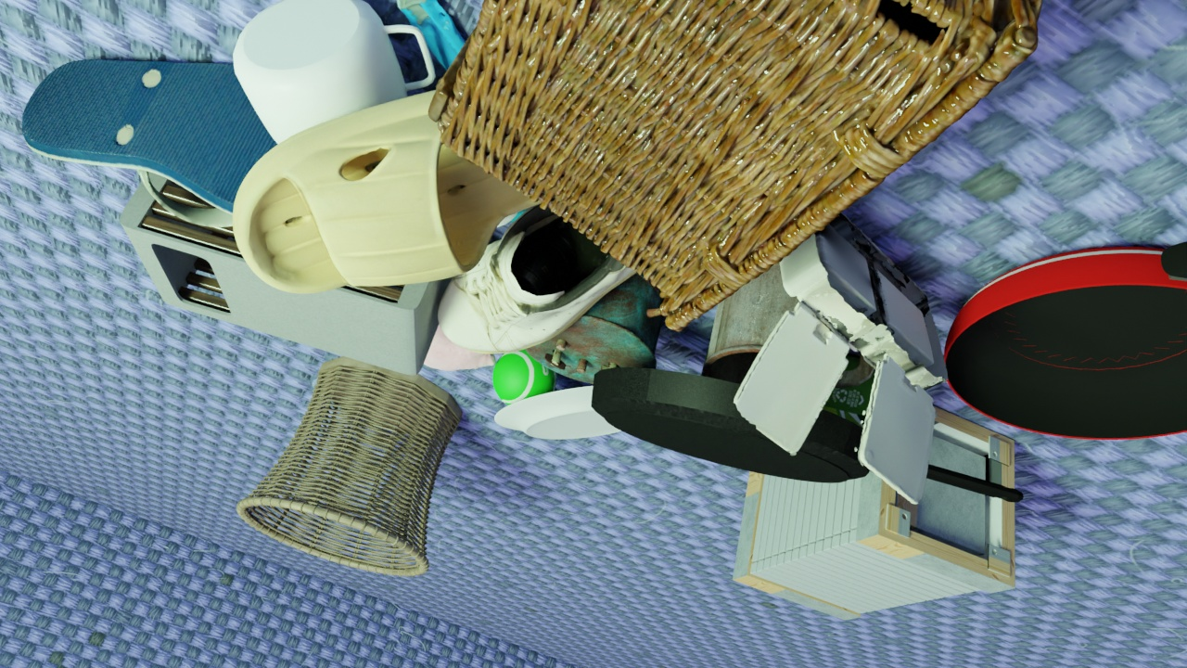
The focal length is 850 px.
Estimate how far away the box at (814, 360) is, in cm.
56.2
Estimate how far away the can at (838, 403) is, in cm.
73.7
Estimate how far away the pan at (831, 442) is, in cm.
67.5
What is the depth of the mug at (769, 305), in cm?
63.7
